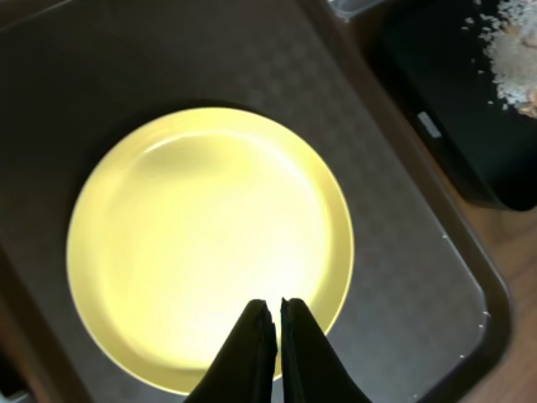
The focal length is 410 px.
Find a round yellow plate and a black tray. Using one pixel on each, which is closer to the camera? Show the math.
Round yellow plate: pixel (210, 230), depth ≈ 28.9 cm
Black tray: pixel (507, 153), depth ≈ 34.9 cm
Comparison: 28.9 < 34.9
Answer: round yellow plate
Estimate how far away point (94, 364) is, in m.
0.259
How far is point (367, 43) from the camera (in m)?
0.332
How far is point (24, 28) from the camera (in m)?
0.284
